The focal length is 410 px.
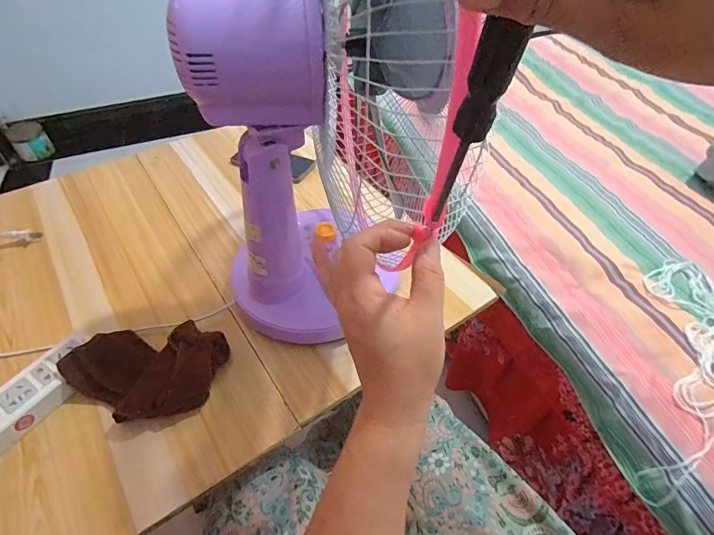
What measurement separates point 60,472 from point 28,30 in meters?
2.024

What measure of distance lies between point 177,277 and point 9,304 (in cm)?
23.1

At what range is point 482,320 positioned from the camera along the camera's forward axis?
83.2cm

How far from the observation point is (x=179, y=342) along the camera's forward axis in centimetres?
47.6

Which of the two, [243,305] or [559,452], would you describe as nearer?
[243,305]

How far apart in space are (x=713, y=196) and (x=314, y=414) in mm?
873

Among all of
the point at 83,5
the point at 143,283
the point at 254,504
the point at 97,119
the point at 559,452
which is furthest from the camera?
the point at 97,119

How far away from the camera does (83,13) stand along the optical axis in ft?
5.875

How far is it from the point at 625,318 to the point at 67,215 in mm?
941

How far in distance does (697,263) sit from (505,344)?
34.7cm

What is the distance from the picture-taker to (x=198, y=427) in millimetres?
482

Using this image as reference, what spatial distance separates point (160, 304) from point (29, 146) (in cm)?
172.3

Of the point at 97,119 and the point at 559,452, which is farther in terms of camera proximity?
the point at 97,119

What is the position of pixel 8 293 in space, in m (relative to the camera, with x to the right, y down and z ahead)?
(-0.512, 0.038, 0.604)

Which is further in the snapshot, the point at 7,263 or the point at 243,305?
the point at 7,263

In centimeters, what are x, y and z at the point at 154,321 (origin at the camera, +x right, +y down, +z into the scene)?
(-28.2, 7.6, 57.4)

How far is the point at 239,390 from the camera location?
20.16 inches

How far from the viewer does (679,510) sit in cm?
50.2

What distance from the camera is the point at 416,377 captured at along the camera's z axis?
259 mm

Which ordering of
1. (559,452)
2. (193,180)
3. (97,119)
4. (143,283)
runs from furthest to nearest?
(97,119)
(193,180)
(559,452)
(143,283)

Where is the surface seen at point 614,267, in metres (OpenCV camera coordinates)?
(0.434, 0.000, 0.693)

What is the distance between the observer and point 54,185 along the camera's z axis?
2.594 ft

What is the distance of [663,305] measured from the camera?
0.635 m
